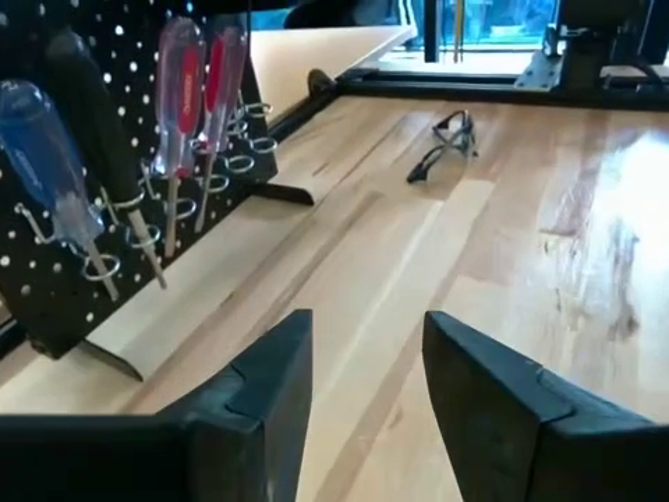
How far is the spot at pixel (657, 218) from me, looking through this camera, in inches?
Roughly 16.4 in.

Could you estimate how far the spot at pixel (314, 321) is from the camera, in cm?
Roughly 36.6 cm.

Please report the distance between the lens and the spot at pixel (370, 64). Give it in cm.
Roughly 86.4 cm.

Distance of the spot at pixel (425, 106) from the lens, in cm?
Roughly 69.5 cm.

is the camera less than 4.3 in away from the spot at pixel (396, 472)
No.

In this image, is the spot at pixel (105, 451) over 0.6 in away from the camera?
Yes.

